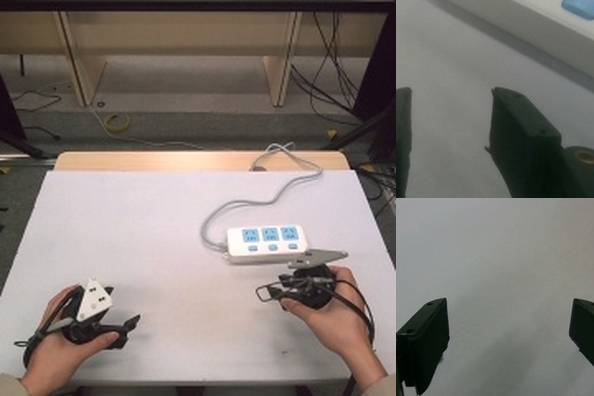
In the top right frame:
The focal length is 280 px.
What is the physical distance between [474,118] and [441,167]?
33 millimetres

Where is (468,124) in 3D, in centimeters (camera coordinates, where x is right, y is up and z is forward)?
(-1.5, -1.4, 15.6)

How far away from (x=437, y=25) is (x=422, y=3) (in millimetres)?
21

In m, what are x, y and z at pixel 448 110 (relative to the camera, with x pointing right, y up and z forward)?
(-0.026, -0.006, 0.157)

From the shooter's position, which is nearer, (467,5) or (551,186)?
(551,186)

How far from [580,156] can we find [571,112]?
97 mm

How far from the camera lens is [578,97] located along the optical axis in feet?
0.57

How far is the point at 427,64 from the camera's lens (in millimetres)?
166

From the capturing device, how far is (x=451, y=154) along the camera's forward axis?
0.484 ft

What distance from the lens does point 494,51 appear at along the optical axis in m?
0.18

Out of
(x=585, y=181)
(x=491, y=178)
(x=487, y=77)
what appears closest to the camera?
(x=585, y=181)

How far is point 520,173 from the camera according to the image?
3.17 inches

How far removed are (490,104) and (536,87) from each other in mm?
29

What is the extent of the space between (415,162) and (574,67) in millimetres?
105

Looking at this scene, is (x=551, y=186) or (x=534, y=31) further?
(x=534, y=31)

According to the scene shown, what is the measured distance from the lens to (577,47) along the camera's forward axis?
6.47 inches

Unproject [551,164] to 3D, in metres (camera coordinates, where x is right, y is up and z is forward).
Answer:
(0.014, -0.017, 0.077)

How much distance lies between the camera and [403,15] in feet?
0.58

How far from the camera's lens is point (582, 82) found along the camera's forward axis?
7.02 inches

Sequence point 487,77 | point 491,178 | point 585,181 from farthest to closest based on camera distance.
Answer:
point 487,77 → point 491,178 → point 585,181

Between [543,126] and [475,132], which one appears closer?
[543,126]

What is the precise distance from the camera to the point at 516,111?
8.8 centimetres
